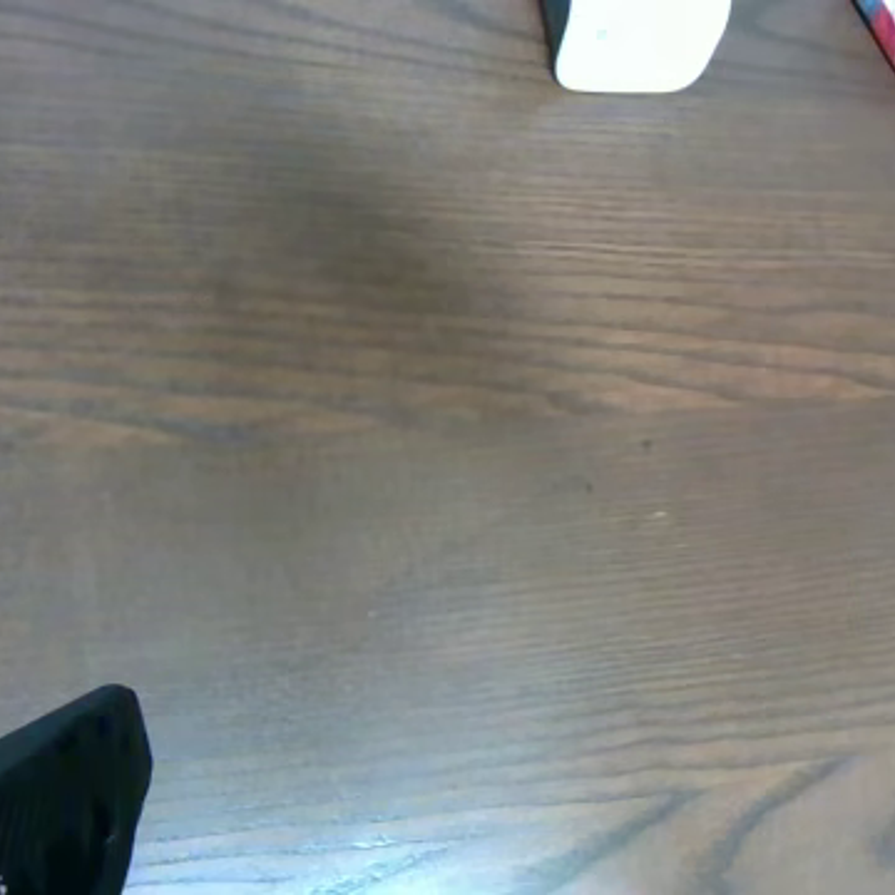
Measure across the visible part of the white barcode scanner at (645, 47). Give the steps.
True size: about 9.0 cm
Edges: (553, 47), (717, 47)
Size in the image = 717 - 553 = 164 px
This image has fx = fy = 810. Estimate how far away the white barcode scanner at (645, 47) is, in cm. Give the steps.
Depth = focal length * true size / size in the image = 810 * 9.0 / 164 = 44.5 cm
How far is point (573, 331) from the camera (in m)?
0.409
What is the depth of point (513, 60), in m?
0.441
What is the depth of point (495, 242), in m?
0.410
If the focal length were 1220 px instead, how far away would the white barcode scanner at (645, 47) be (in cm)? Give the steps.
Depth = focal length * true size / size in the image = 1220 * 9.0 / 164 = 67.0 cm
